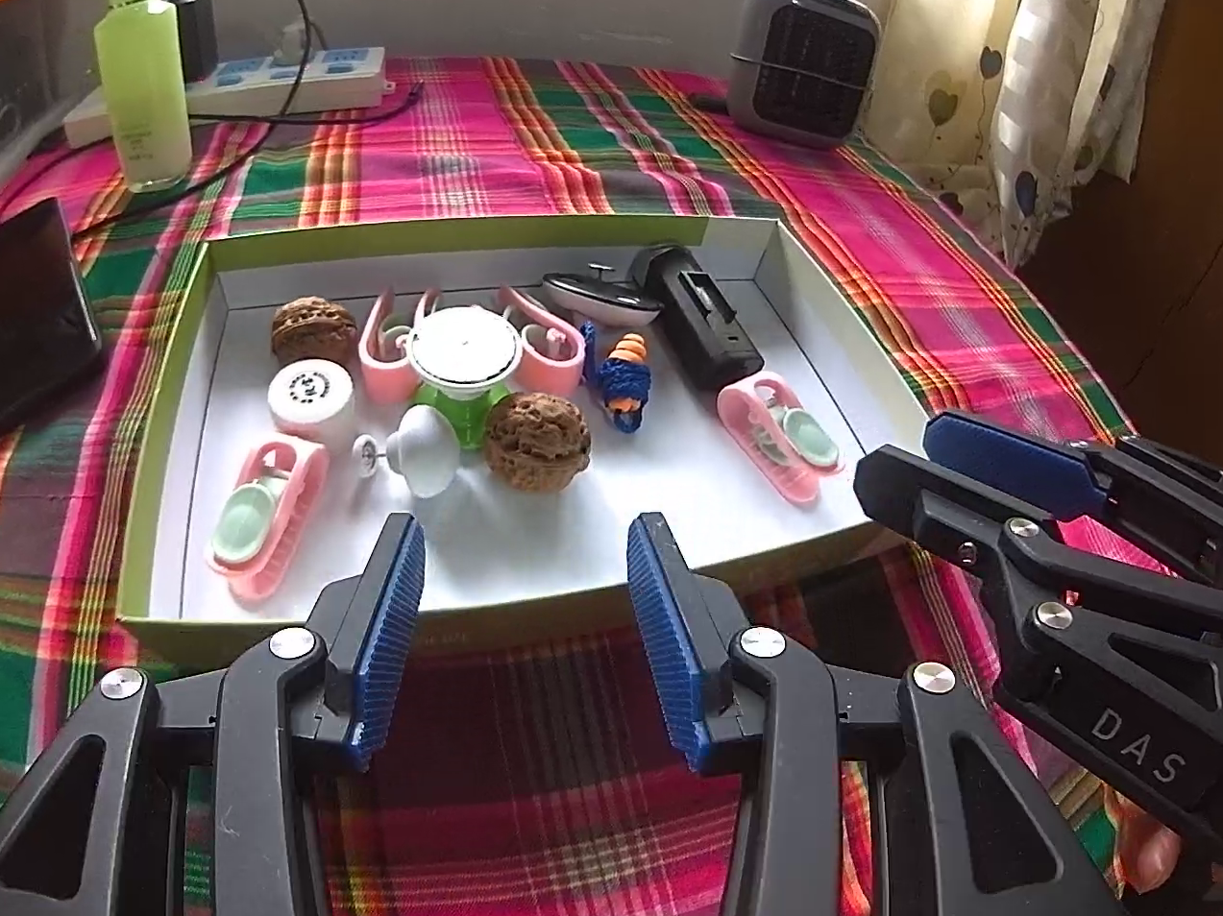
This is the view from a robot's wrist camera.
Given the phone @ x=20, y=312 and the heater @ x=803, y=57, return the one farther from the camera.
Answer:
The heater is deeper.
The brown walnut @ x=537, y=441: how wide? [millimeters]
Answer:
I'd estimate 31 mm.
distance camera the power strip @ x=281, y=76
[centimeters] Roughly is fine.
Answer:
About 35 cm from the camera.
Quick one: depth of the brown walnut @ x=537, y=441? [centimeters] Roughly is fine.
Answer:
Roughly 16 cm from the viewpoint.
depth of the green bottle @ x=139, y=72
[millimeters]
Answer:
Around 237 mm.
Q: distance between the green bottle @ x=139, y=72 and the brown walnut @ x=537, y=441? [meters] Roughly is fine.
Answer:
That's roughly 0.29 m.
